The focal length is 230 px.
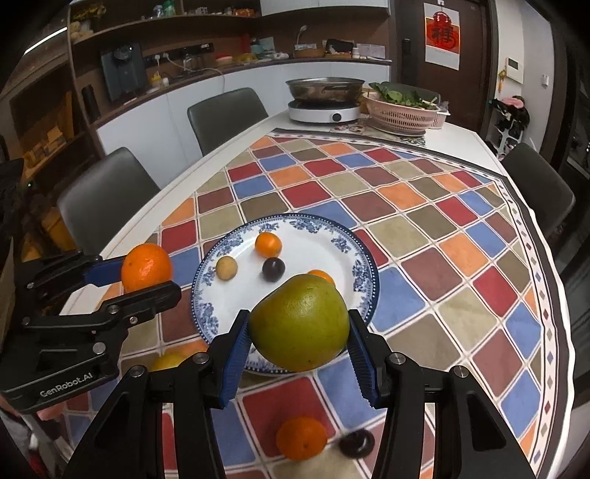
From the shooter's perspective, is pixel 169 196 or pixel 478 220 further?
pixel 169 196

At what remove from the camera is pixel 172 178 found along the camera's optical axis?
968mm

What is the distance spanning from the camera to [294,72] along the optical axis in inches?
56.43

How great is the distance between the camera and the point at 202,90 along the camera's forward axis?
913mm

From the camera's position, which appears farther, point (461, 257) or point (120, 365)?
point (461, 257)

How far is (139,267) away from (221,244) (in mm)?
183

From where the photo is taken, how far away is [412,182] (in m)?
0.391

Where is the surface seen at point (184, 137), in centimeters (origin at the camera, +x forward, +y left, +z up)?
(94.4, 57.9, 59.6)

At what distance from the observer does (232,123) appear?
0.769m

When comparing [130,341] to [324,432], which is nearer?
[324,432]

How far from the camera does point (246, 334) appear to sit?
0.102 m

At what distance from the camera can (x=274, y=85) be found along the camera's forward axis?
1.431 meters

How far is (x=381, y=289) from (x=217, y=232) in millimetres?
250

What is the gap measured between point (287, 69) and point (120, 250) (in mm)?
1890

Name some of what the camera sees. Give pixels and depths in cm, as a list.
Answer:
- dark plum [356,444]: 12.7 cm
- green apple [299,322]: 9.0 cm

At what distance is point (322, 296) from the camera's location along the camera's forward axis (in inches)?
3.82

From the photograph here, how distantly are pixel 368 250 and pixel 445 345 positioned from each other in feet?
0.477

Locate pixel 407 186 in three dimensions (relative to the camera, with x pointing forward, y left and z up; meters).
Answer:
(0.380, -0.205, 0.126)
